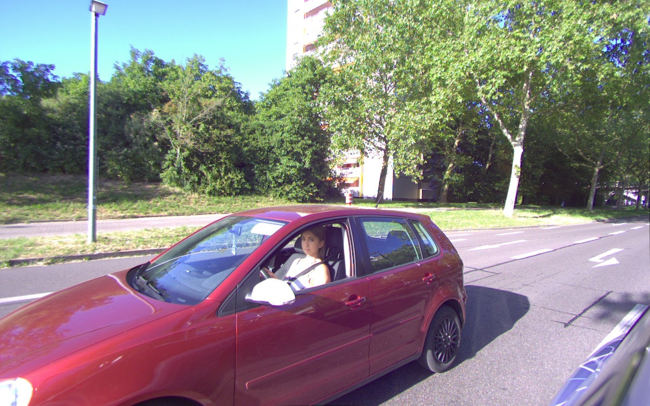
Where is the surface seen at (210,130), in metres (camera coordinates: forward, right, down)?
(19.78, -6.49, -3.90)

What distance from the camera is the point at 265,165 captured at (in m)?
21.6

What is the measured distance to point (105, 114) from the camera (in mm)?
20577

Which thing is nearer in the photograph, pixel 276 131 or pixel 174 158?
pixel 174 158

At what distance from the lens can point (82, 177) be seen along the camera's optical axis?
1780 centimetres

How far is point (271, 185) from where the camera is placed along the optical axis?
22235 millimetres

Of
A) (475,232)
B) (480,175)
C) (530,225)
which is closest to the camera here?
(475,232)

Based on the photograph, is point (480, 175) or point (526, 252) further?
point (480, 175)

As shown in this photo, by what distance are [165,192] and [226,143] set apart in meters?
5.37

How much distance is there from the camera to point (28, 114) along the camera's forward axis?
17.3m

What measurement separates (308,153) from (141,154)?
33.2 feet

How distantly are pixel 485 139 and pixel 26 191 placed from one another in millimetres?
42073

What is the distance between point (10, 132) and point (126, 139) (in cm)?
506

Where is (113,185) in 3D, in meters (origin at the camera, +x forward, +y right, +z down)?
(17.80, -10.96, -0.68)

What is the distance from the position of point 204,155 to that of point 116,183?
489 cm

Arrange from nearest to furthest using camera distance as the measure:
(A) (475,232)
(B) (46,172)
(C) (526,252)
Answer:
1. (C) (526,252)
2. (A) (475,232)
3. (B) (46,172)

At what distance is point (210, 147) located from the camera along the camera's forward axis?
62.2ft

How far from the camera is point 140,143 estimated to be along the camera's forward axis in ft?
63.5

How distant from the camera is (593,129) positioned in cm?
2959

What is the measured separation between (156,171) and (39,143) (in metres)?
5.62

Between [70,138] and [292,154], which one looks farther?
[292,154]

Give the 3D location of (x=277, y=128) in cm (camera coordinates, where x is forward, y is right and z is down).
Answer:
(2324, -296, -469)

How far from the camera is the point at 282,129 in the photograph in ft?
75.9
